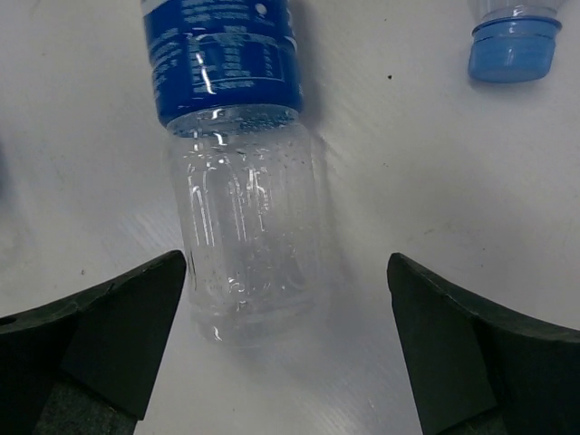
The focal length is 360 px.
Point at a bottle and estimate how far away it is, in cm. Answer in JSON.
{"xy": [228, 94], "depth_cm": 13.0}
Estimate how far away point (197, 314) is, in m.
0.209
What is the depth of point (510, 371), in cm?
6.2
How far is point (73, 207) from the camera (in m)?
0.216
